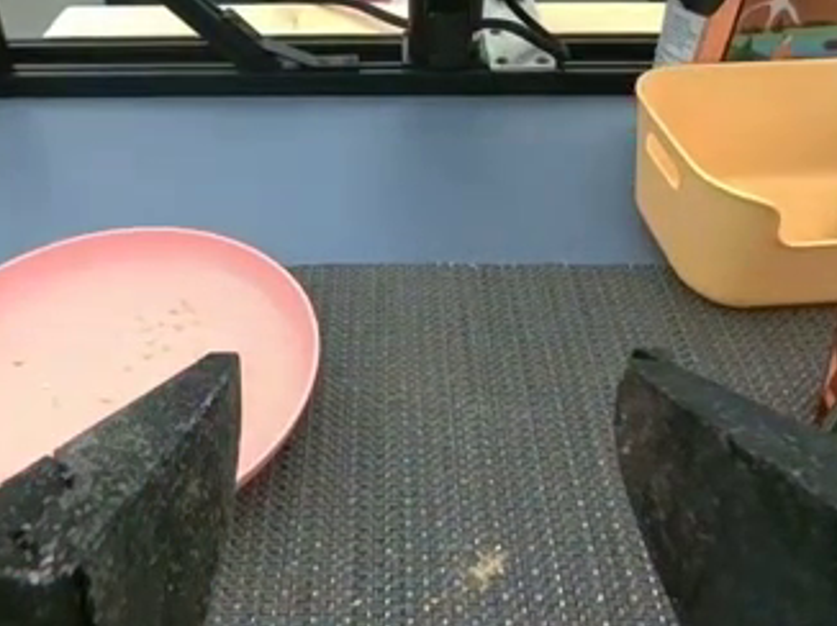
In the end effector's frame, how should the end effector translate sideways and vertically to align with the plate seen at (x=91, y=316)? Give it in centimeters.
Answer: left 13.8 and down 12.8
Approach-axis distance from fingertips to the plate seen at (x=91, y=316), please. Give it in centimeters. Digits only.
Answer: 28.4
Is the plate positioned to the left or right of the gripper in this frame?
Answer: left
